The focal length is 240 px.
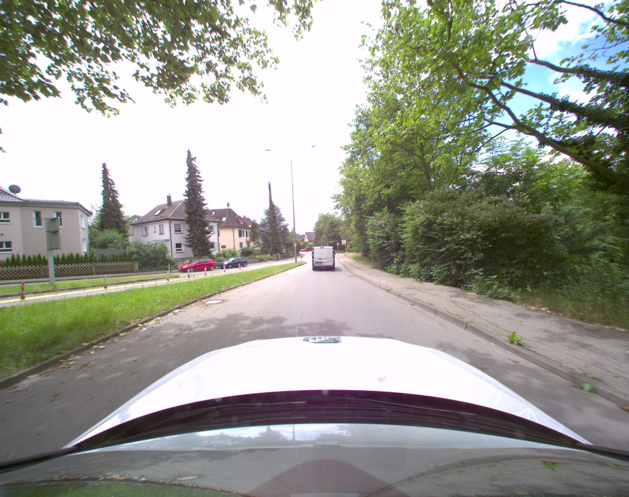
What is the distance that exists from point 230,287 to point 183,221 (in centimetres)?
3100

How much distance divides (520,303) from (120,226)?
1783 inches

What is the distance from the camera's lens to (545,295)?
5.16 metres

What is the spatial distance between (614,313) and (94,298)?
1253 cm

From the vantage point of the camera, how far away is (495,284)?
696 centimetres

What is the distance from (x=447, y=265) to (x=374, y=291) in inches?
120

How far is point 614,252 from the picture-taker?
613 cm

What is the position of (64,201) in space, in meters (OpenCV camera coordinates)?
(-29.73, -5.27, 27.54)

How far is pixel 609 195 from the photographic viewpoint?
6.18m

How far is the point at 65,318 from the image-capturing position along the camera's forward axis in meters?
4.80

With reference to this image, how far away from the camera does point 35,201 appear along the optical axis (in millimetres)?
23804

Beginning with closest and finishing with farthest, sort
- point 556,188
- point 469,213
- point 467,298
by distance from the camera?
1. point 467,298
2. point 469,213
3. point 556,188

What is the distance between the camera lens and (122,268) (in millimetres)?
25463

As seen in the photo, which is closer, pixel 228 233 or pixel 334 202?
pixel 334 202

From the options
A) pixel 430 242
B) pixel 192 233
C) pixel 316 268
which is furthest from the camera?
pixel 192 233

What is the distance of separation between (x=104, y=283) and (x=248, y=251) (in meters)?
37.1

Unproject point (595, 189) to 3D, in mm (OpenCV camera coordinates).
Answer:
(7729, -1575, 6578)

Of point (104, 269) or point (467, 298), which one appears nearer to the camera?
point (467, 298)

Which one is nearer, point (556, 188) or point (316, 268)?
point (556, 188)

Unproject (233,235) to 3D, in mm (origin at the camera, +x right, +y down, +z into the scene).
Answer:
(-18638, -2494, 51391)

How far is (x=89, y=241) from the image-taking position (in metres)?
31.0

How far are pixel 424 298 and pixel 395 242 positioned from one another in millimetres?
7530

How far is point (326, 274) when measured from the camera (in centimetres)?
1600
